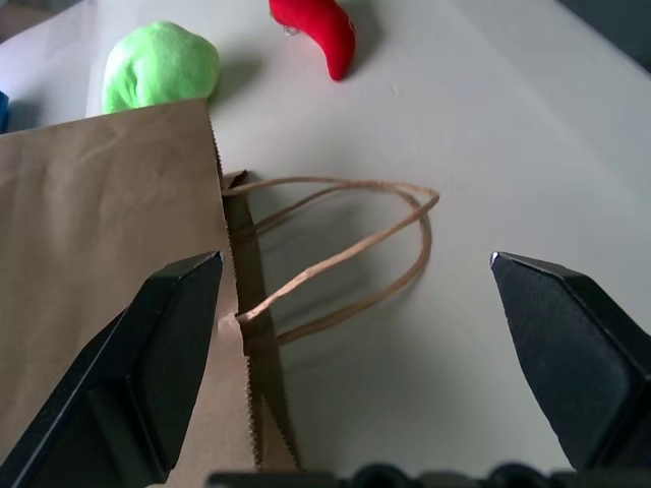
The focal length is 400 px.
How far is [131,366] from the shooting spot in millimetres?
61

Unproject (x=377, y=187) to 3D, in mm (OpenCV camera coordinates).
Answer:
(29, -31, 221)

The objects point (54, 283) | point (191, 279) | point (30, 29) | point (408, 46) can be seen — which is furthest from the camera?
point (30, 29)

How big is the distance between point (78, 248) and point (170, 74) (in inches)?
6.75

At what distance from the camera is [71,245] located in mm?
173

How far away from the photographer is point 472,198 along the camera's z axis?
0.200m

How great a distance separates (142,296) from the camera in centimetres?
7.4

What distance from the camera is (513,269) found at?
0.094 m

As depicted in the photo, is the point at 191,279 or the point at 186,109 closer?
the point at 191,279

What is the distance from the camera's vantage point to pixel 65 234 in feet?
0.575

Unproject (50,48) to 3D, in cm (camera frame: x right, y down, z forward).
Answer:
(-32.2, -22.9, 46.3)

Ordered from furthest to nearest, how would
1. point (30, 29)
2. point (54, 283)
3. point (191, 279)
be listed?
point (30, 29) → point (54, 283) → point (191, 279)

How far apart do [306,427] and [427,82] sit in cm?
20.6

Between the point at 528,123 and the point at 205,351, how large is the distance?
19.9cm

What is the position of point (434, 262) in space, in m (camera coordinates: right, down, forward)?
(0.052, 0.009, 0.192)

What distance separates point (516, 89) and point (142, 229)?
0.208 m

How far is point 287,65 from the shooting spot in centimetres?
30.1

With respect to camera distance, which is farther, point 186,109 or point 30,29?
point 30,29

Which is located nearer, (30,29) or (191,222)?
(191,222)

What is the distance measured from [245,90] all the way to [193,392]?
10.56 inches

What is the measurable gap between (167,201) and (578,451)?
17.6 cm

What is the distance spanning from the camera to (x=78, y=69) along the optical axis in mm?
414

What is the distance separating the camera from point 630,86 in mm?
199
